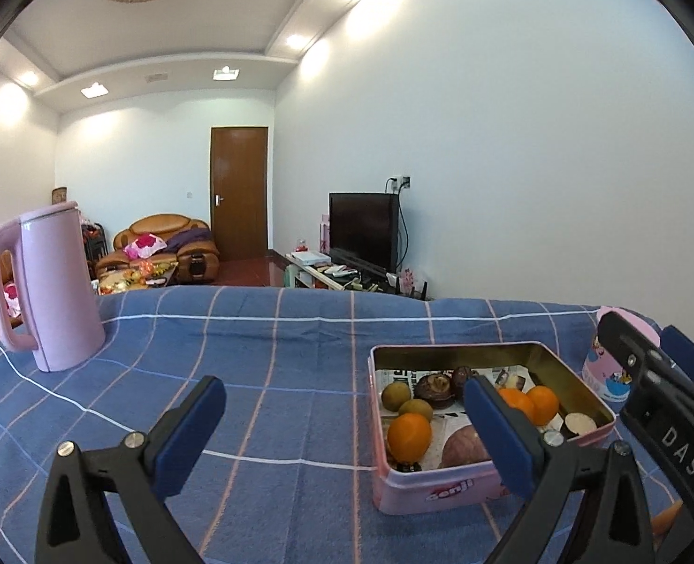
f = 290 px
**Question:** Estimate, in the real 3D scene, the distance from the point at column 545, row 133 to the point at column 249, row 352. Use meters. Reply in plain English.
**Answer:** The 3D distance between the point at column 545, row 133 and the point at column 249, row 352 comes to 1.23 meters.

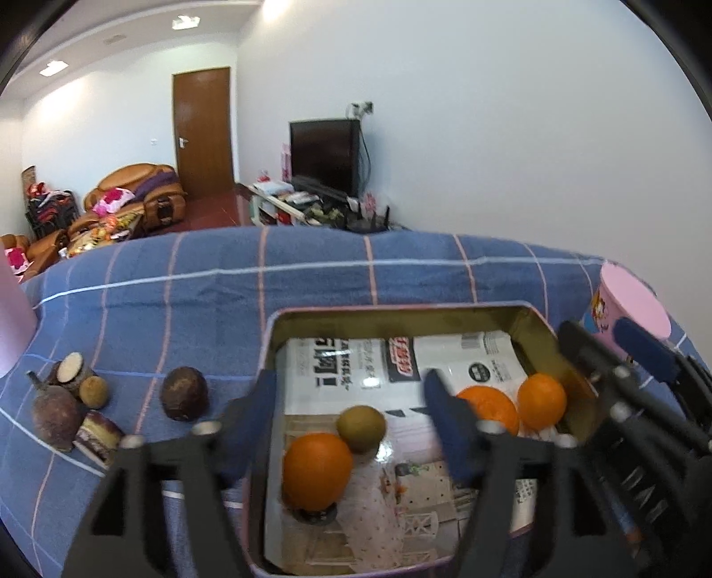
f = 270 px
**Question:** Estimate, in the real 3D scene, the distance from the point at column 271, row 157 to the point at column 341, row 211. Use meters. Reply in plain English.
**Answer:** The 3D distance between the point at column 271, row 157 and the point at column 341, row 211 comes to 1.63 meters.

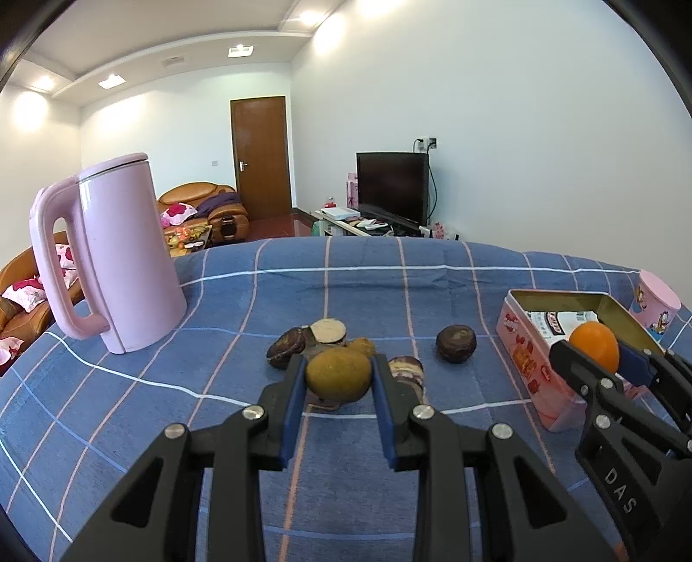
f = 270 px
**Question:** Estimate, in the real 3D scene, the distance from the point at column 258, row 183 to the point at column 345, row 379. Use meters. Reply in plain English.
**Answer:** The 3D distance between the point at column 258, row 183 and the point at column 345, row 379 comes to 4.31 meters.

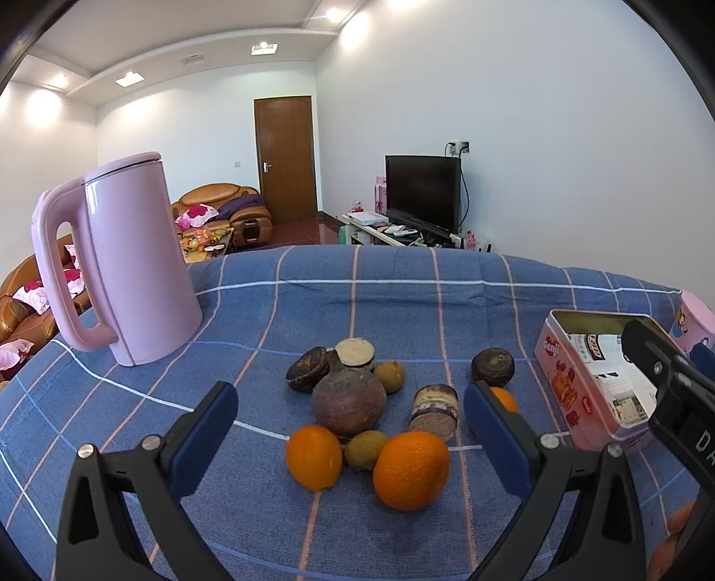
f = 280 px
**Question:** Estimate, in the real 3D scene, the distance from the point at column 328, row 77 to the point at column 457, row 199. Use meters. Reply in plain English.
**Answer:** The 3D distance between the point at column 328, row 77 and the point at column 457, row 199 comes to 3.05 meters.

